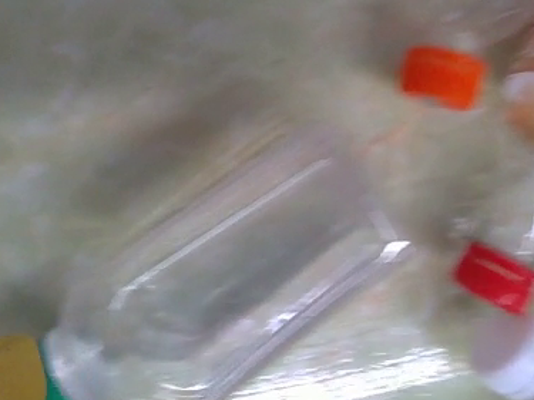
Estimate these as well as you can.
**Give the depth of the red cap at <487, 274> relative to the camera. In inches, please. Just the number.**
8.1

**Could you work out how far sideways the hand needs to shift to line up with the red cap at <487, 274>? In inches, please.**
2.4 right

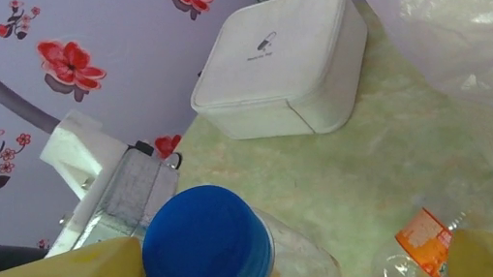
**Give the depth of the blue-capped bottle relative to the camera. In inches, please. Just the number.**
3.5

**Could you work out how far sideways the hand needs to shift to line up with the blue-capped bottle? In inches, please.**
0.6 left

